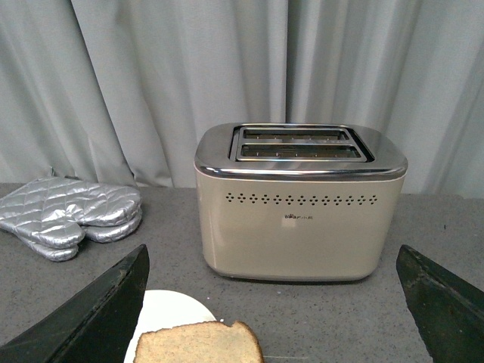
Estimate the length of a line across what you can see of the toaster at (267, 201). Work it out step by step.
Physical span ≈ 23.4 cm
Edge pixels: (198, 201), (396, 203)
Span in pixels = √((396 - 198)² + (203 - 201)²) = 198 px
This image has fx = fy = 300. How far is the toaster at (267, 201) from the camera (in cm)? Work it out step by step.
Distance = focal length × physical span / span in pixels = 300 × 23.4 / 198 = 35.5 cm
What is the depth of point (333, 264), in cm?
38.7
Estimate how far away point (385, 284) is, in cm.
41.3
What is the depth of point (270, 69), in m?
0.52
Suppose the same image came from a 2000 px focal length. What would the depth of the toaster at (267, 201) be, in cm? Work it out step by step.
Distance = focal length × physical span / span in pixels = 2000 × 23.4 / 198 = 236.4 cm
